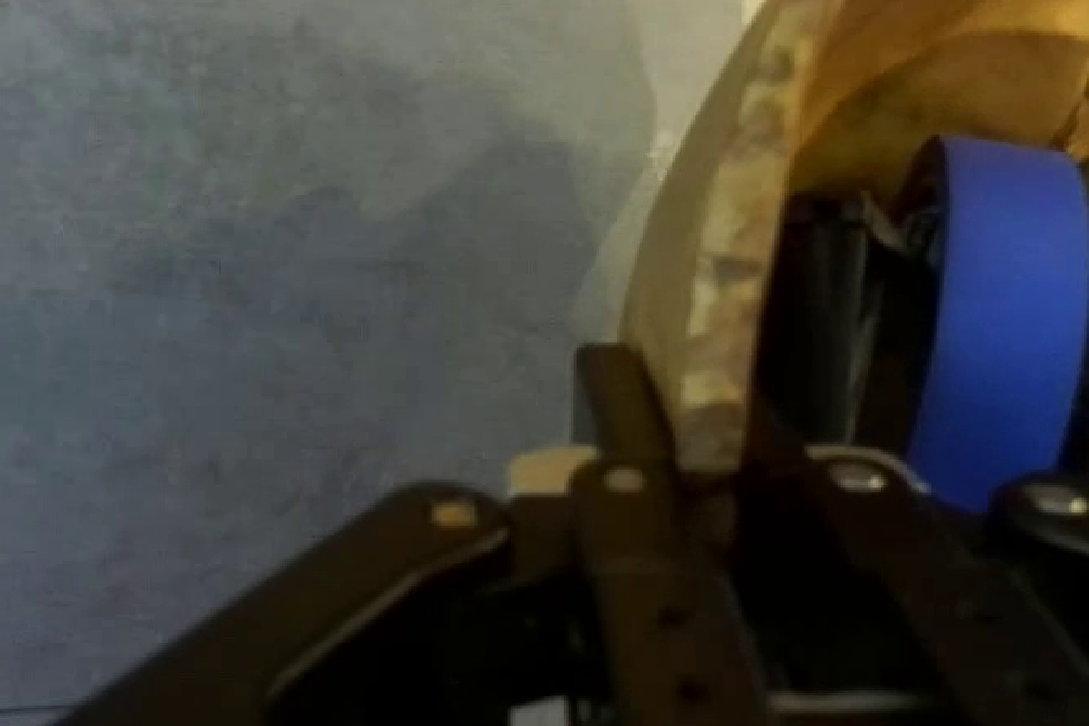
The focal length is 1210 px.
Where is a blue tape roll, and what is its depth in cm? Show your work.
Pixel: (1015, 273)
Opposite edges: (934, 321), (1085, 335)
Apparent size = √((1085 - 934)² + (335 - 321)²) = 152 px
Physical size ≈ 2.2 cm
Depth = focal length × physical size / apparent size = 1210 × 2.2 / 152 = 17.5 cm
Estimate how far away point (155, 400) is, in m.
0.256
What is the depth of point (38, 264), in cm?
23.3
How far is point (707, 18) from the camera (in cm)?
36.5
